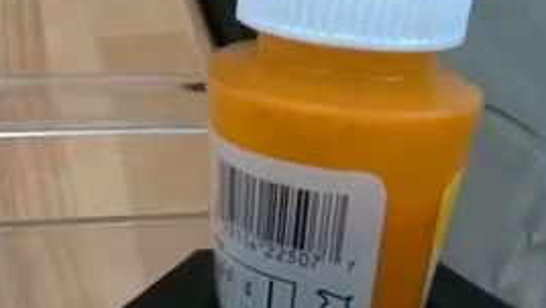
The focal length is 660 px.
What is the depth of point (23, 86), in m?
0.269
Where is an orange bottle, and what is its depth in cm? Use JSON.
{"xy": [343, 115], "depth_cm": 6.9}
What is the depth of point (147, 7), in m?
0.319
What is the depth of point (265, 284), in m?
0.079
